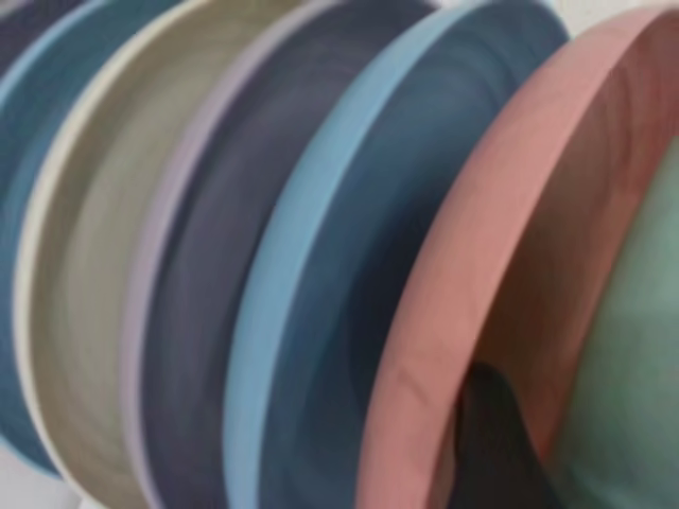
- Is the point at <288, 264> further back in the scene than the point at <215, 39>?
- no
- Estimate the camera's range to the point at <117, 104>.
- Looks like 17.8 cm.
- How far back from the lens is the point at <39, 214>?
- 16.6 cm.
